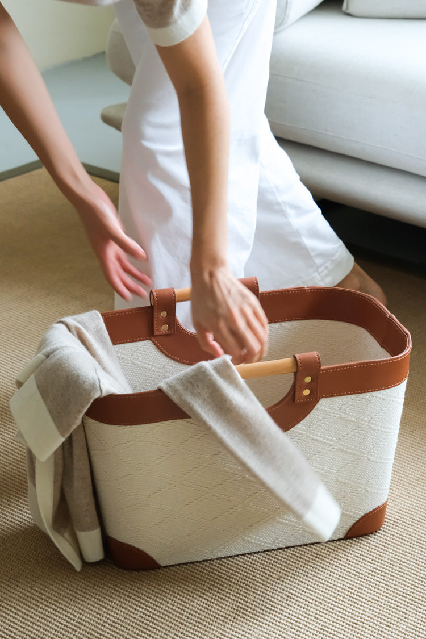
**What's the woven storage basket's width?**
43 cm

**how far away is the woven storage basket from the camera in this shot**
128 cm

